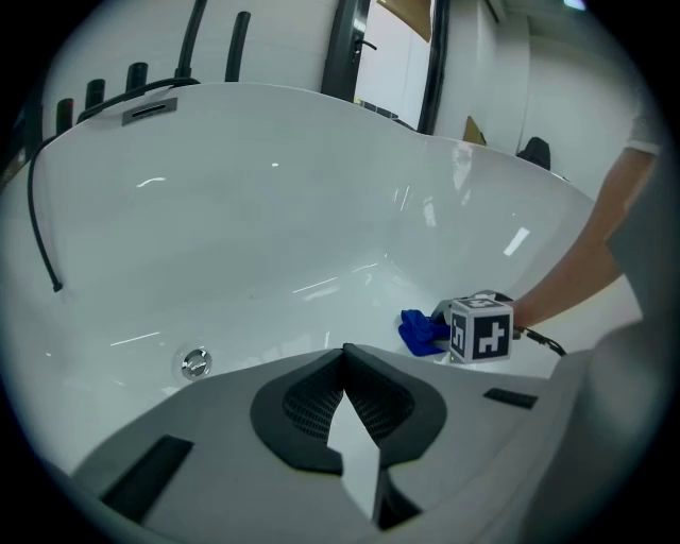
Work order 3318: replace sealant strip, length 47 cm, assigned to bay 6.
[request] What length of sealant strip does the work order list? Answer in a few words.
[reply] 47 cm
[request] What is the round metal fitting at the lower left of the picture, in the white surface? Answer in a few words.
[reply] A bathtub drain
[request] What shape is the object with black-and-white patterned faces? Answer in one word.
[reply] Cube
[request] Tell me the distance from the viewpoint to the spot at column 250, row 344.
[reply] 286 mm
[request] For the spot at column 407, row 130 and the spot at column 242, row 252, how much farther from the camera is the first?
[reply] 61 mm
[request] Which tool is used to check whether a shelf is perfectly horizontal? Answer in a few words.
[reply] A spirit level
[request] Tell me how far into the scene the spot at column 294, row 232 sits, measured from the camera.
[reply] 333 mm
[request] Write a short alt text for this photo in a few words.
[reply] Wiping a white bathtub with a blue cloth
[request] Does the cloth @ column 422, row 332 lie beyond 200 mm of the camera?
[reply] Yes
